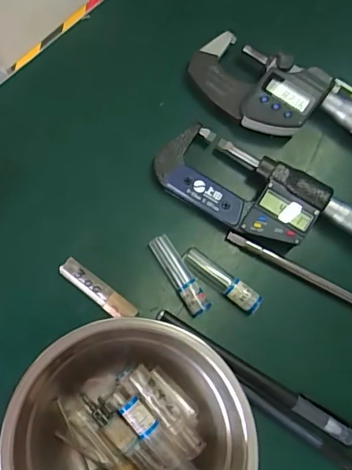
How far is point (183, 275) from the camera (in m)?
0.295
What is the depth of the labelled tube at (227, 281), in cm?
30.2
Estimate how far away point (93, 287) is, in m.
0.293
